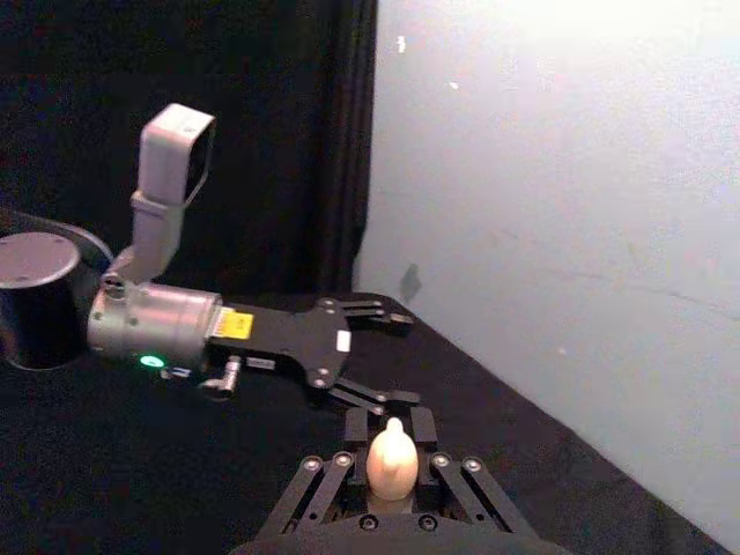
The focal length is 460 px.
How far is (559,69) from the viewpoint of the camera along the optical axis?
19.61 inches

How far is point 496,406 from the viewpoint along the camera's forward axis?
1.705 feet

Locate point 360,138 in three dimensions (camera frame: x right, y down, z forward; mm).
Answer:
(-14, -282, 919)

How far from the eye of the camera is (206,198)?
35.19 inches

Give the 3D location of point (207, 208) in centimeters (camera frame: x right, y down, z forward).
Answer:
(-31.6, -13.7, 90.1)

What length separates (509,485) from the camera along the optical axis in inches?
15.62

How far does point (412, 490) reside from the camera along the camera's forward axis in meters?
0.13

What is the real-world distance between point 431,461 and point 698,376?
0.36 metres

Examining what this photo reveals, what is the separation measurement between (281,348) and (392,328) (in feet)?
0.32

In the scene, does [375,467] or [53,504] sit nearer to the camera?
[375,467]

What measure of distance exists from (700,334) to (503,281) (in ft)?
0.79

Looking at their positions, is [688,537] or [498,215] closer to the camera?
[688,537]

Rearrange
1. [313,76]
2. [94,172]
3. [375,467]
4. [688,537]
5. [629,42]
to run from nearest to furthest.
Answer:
[375,467] < [688,537] < [629,42] < [94,172] < [313,76]

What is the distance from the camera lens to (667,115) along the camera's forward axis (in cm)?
39.4

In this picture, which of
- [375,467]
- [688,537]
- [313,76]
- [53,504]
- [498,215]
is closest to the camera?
[375,467]

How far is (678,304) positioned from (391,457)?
1.221 ft

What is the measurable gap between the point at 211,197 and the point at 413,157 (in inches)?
16.01

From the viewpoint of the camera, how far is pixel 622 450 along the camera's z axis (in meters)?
0.44

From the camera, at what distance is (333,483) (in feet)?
0.39

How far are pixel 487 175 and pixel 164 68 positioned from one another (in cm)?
59.7

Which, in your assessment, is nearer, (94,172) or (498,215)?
(498,215)

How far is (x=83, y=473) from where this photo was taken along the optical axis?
34.7cm

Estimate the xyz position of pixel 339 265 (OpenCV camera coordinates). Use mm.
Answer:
(-60, -27, 985)
